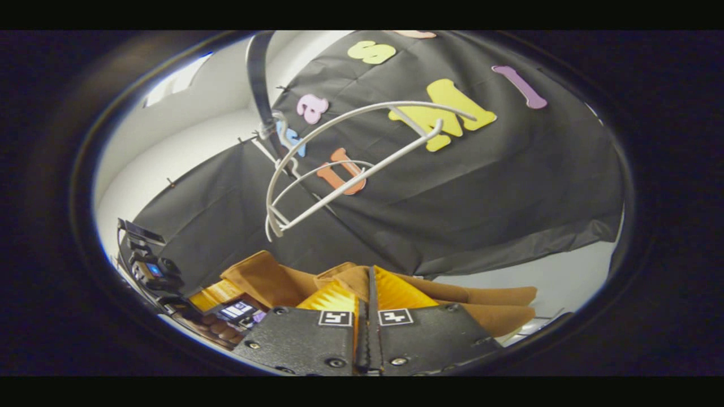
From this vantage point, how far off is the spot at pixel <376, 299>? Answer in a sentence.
The spot at pixel <376, 299> sits about 98 millimeters away.
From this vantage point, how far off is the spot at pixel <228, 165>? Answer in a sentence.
The spot at pixel <228, 165> sits about 1001 millimeters away.
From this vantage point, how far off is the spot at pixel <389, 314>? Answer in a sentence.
The spot at pixel <389, 314> sits about 77 millimeters away.
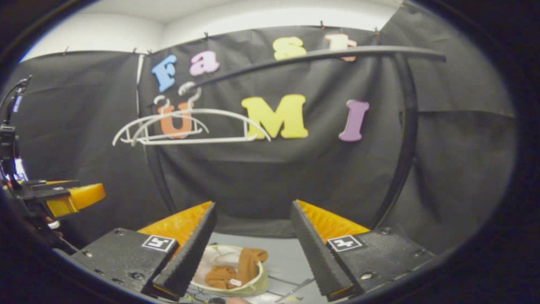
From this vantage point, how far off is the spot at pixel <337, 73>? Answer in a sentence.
The spot at pixel <337, 73> sits about 1056 millimeters away.
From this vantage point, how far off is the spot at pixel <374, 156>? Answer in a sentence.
The spot at pixel <374, 156> sits about 1098 millimeters away.
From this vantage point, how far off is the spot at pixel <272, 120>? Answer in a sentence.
The spot at pixel <272, 120> sits about 1226 millimeters away.
